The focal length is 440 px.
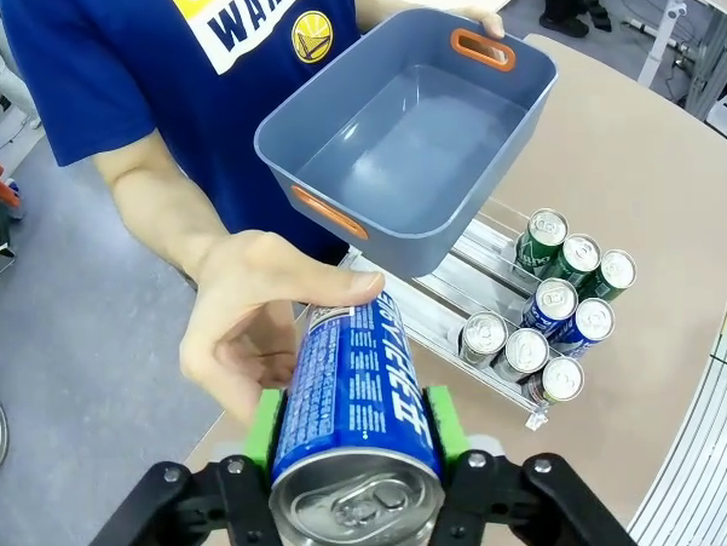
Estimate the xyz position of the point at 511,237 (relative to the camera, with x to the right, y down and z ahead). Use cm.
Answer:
(23.2, -5.5, 66.0)

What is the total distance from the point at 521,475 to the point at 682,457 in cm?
79.7

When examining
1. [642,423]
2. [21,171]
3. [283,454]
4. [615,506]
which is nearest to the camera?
[283,454]

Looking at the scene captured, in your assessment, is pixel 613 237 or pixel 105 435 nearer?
pixel 613 237

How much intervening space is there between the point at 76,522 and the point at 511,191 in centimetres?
193.9

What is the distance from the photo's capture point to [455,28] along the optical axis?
1.429 feet

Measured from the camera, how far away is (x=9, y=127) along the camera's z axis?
7.640 feet

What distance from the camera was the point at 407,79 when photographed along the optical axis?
492 millimetres

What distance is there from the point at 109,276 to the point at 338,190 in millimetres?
1720

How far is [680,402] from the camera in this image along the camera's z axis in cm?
52.6

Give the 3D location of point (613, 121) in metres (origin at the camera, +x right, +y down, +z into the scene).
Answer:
(0.492, -0.296, 0.724)

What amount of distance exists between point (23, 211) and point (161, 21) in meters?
2.446

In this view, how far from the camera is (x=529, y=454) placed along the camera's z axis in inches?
21.22

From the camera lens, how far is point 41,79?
0.972ft

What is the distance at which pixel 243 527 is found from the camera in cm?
8.2

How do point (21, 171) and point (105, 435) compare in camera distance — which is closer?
point (105, 435)

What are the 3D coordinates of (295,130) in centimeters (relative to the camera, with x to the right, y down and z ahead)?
(-6.6, -14.1, 41.1)

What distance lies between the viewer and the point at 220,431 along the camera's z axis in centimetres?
60.1

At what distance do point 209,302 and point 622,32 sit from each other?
2.859m

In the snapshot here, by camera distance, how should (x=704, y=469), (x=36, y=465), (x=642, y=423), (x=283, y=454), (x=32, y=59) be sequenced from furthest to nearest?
1. (x=36, y=465)
2. (x=704, y=469)
3. (x=642, y=423)
4. (x=32, y=59)
5. (x=283, y=454)

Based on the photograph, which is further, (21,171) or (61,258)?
(21,171)

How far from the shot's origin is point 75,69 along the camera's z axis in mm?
309

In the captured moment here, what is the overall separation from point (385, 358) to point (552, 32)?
2603 mm
